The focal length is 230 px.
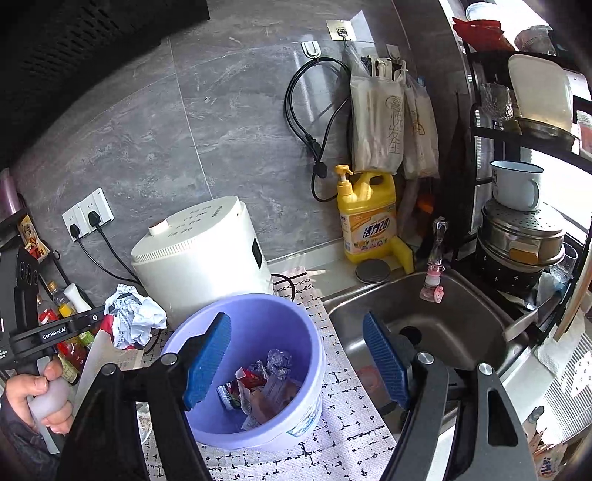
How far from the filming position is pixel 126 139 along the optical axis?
351 mm

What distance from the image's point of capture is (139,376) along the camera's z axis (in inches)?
2.56

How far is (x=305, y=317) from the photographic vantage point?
0.239 metres

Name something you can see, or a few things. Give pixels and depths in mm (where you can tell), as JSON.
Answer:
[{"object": "purple bucket", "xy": [307, 355]}, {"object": "sink", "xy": [462, 322], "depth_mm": 408}]

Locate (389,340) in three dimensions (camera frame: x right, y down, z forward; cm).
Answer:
(4.1, 3.8, 8.8)

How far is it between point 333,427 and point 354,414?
0.037 m

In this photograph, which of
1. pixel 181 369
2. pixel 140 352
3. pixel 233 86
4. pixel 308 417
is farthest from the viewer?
pixel 140 352

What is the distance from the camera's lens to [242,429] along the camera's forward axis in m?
0.236

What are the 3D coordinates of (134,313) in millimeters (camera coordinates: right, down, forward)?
(-145, 54, 162)

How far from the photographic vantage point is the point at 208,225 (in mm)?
294

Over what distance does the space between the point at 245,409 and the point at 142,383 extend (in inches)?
9.88

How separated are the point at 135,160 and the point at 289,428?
0.548 metres

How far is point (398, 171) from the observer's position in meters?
0.509

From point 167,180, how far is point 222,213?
0.737 ft

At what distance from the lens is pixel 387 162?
1.422ft

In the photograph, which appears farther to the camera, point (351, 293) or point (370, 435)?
point (351, 293)

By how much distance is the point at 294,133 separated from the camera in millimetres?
446

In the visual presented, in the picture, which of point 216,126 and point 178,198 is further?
point 178,198
